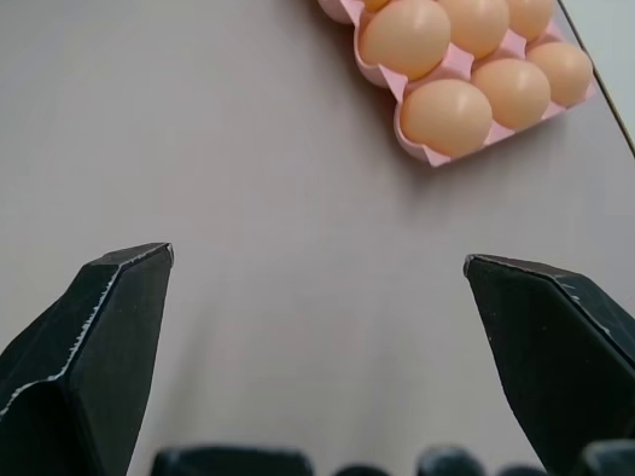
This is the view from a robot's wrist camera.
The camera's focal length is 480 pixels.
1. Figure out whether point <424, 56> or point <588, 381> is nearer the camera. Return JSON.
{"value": "point <588, 381>"}
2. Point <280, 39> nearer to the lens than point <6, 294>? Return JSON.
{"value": false}
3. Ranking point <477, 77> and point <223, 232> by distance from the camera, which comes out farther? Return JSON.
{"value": "point <477, 77>"}
